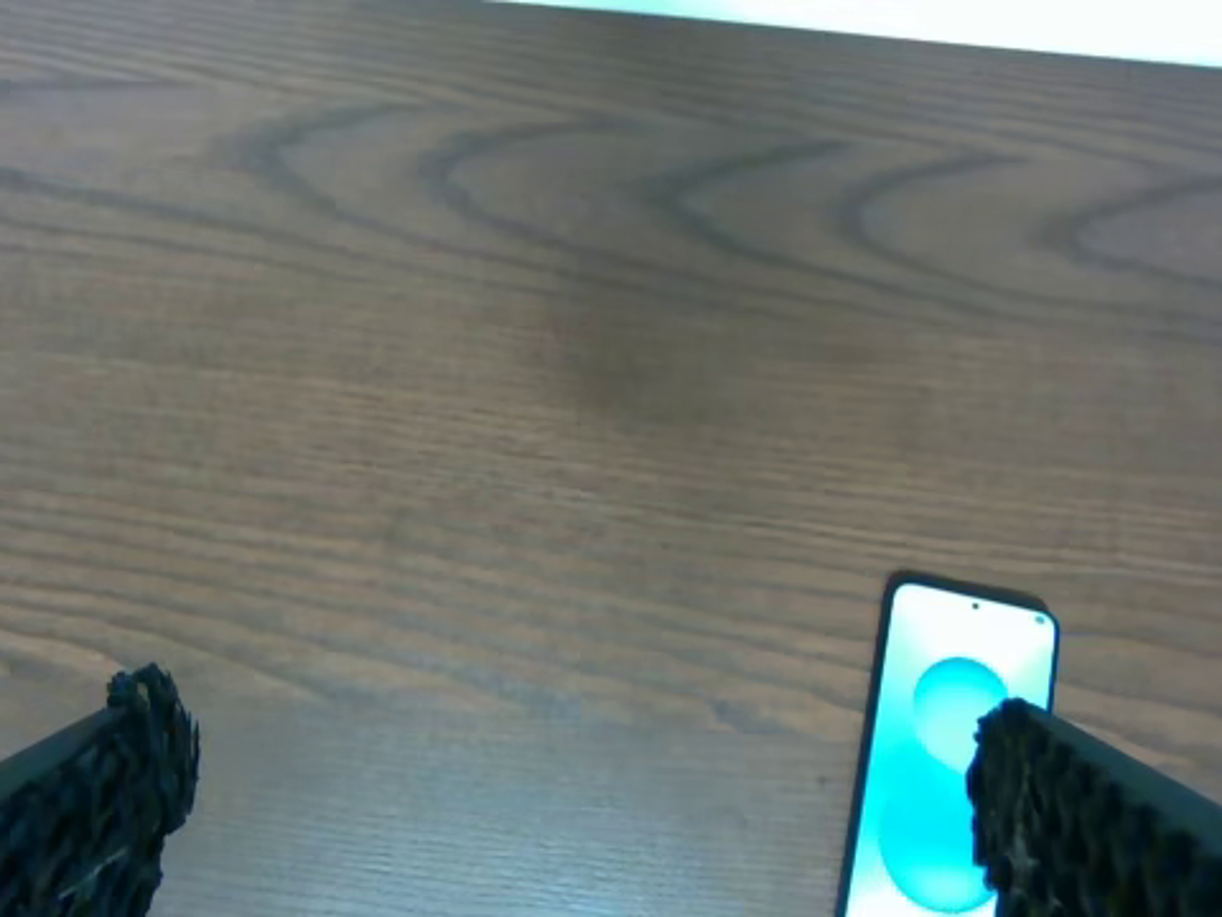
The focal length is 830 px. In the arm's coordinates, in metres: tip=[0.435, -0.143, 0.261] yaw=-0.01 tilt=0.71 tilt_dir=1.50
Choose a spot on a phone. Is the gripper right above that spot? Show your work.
Phone: pixel (968, 640)
Where the gripper would land: (549, 691)
Error right in the image ≈ 0.180 m
Error up in the image ≈ 0.022 m
Image right, in the arm's axes = (cos(yaw), sin(yaw)) = (cos(-0.01), sin(-0.01)) = (1.000, -0.010)
Image up, in the arm's axes = (-sin(yaw), cos(yaw)) = (0.010, 1.000)
Move = error right · image right + error up · image up = 0.180 · (1.000, -0.010) + 0.022 · (0.010, 1.000) = (0.180, 0.020) m
Goal = tip + move = (0.435, -0.143) + (0.180, 0.020) = (0.615, -0.123) m
Length of the move = √(0.180² + 0.020²) = 0.181 m
Lined up (within 0.02 m)? 0.181 ≥ 0.02, so no
